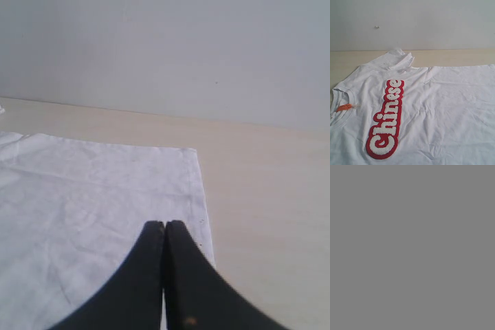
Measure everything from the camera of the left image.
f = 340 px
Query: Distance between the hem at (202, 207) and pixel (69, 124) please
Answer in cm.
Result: 29.9
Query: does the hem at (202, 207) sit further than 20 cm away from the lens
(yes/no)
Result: Yes
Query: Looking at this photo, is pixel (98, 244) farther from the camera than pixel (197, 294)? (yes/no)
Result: Yes
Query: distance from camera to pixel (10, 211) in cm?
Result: 39.8
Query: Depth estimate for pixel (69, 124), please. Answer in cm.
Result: 60.2
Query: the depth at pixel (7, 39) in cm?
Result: 60.7
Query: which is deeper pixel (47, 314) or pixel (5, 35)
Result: pixel (5, 35)
